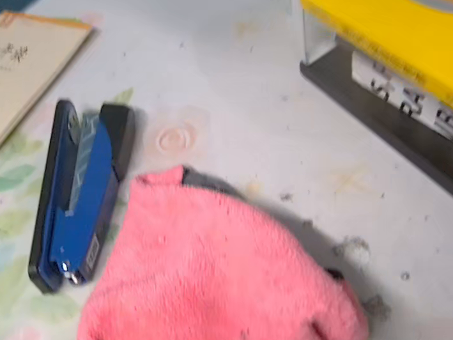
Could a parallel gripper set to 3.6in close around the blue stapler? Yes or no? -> Yes
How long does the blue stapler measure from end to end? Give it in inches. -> 4.9
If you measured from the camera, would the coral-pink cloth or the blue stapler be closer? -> coral-pink cloth
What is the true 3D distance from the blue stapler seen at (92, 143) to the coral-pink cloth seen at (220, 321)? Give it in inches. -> 6.9
